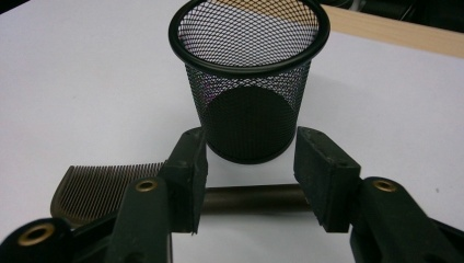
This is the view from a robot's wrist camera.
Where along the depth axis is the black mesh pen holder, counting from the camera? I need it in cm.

around 18.8 cm

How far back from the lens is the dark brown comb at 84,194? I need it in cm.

around 17.9 cm

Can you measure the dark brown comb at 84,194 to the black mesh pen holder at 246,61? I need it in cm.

around 16.1 cm

